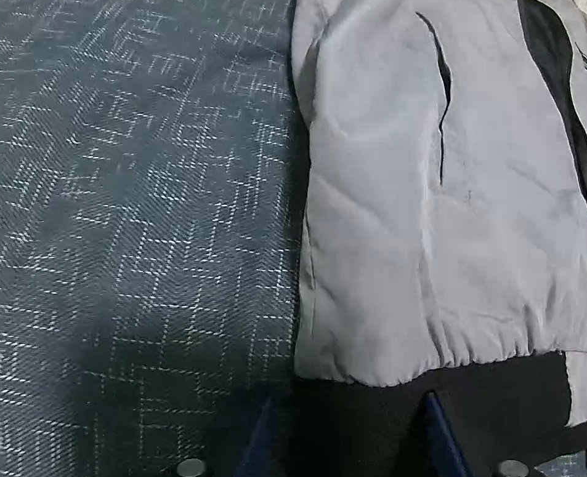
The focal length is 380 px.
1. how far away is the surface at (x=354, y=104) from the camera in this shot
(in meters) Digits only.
0.143
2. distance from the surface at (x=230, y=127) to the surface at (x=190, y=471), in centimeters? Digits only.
11.3
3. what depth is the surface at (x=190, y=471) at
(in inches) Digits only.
2.7
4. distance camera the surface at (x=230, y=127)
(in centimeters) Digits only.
13.7
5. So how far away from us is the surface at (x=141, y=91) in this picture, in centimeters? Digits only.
13.0
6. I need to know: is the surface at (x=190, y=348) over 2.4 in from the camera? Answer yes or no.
Yes
